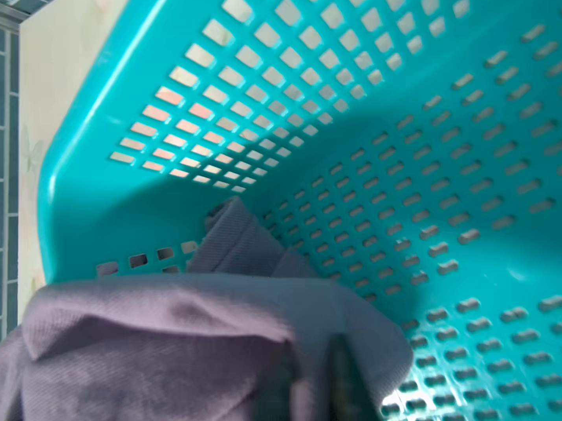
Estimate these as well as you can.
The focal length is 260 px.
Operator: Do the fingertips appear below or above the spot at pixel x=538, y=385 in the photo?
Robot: Above.
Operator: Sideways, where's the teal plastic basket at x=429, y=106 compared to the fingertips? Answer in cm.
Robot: 6.4 centimetres right.
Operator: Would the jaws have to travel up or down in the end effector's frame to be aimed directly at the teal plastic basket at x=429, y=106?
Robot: Up.
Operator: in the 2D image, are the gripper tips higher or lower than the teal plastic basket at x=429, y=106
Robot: Lower.
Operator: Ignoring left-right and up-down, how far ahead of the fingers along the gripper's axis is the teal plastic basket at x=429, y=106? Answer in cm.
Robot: About 8.1 centimetres.
